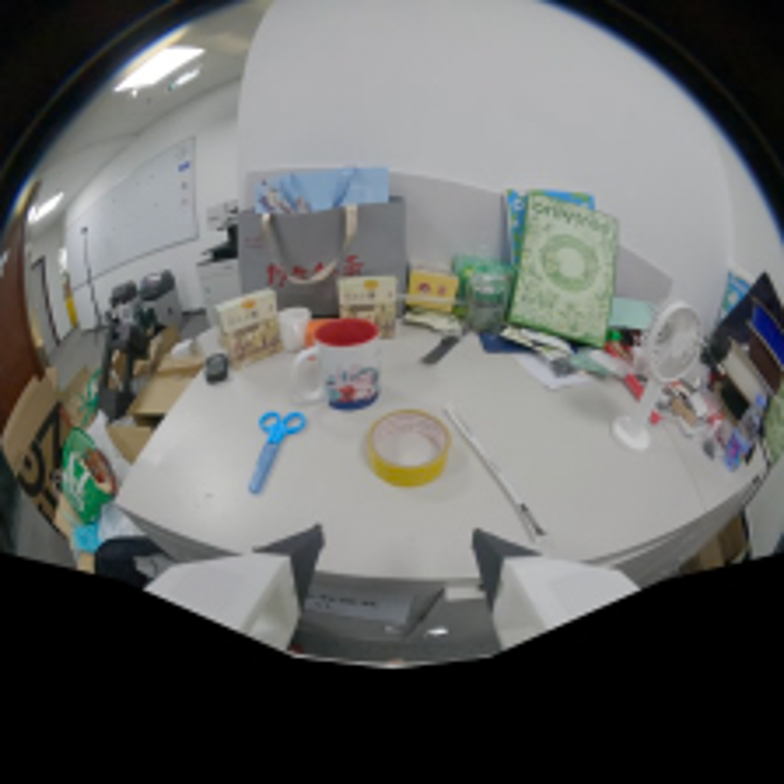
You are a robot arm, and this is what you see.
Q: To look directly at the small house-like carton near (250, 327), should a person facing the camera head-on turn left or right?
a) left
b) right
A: b
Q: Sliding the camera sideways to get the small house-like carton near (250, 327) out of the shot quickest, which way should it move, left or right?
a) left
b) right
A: b
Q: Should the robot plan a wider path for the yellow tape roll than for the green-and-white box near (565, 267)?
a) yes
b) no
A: b
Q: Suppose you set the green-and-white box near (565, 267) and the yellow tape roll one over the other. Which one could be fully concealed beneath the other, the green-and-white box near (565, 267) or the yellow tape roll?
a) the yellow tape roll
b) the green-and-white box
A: a
